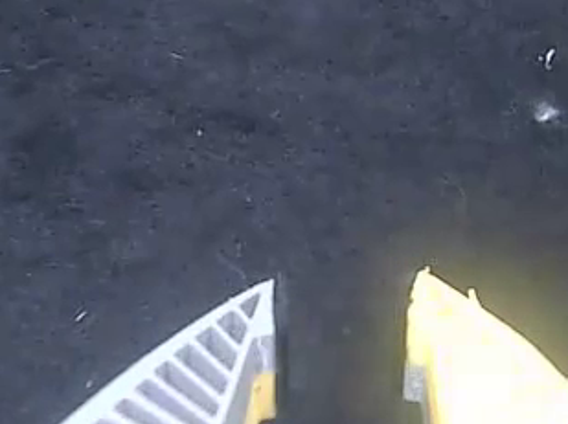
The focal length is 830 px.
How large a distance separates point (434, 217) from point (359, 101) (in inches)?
1.40

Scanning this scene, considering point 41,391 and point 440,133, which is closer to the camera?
point 41,391

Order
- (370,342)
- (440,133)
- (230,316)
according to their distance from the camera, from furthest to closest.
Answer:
(440,133) → (370,342) → (230,316)

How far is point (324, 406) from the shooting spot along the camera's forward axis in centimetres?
18.5

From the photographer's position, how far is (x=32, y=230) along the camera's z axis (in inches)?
7.14

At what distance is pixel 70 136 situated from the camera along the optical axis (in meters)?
0.190

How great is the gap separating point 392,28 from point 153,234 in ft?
0.283

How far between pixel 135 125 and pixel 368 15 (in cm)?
7.0

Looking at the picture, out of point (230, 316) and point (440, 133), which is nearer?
point (230, 316)

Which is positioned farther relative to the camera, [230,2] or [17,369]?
[230,2]

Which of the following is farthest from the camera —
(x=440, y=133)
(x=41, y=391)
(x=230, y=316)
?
(x=440, y=133)

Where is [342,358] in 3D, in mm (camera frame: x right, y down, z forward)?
(13, 34, 189)

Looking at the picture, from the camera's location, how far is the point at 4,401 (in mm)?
169

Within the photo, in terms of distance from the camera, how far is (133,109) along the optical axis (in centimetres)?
19.6

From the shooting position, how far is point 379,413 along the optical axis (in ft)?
0.616

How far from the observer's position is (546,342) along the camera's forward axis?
0.670ft

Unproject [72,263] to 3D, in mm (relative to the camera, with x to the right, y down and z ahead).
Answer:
(-44, 11, 181)

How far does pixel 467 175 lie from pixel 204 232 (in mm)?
71

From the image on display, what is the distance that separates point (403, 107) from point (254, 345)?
109 millimetres

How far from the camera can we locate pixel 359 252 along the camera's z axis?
0.199 m

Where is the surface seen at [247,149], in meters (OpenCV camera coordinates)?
(-0.009, -0.015, 0.200)

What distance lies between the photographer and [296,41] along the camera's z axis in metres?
0.213

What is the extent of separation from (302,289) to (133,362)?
4.0 centimetres
